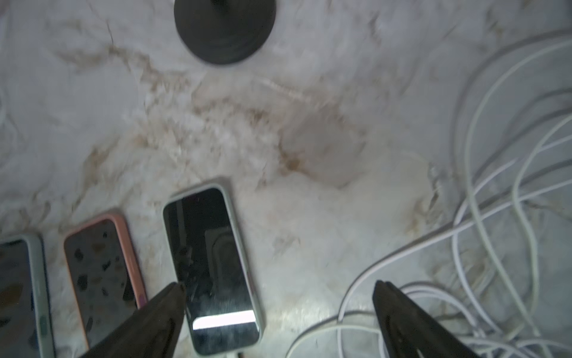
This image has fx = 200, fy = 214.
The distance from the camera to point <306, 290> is 191 mm.
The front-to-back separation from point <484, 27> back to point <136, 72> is 47 mm.
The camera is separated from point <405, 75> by 194 mm.
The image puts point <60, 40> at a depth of 252 mm.
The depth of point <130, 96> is 233 mm.
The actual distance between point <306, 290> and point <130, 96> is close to 278 mm.
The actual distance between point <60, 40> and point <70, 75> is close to 48 mm.
